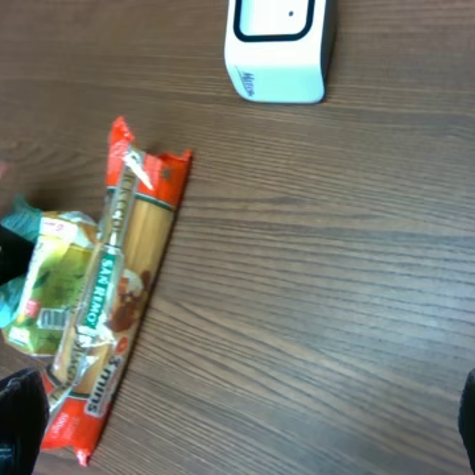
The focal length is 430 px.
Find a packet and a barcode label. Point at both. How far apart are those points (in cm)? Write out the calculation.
Packet: pixel (147, 177), depth ≈ 39.5 cm
Barcode label: pixel (53, 316), depth ≈ 38.4 cm
Offset in the image plane ≈ 15.1 cm
Depth offset = 39.5 − 38.4 = 1.1 cm
Distance = √(offset in the image plane² + depth offset²) = √(15.1² + 1.1²) = 15.1 cm
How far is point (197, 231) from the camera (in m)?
0.41
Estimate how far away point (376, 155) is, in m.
0.38
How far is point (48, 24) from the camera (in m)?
0.58
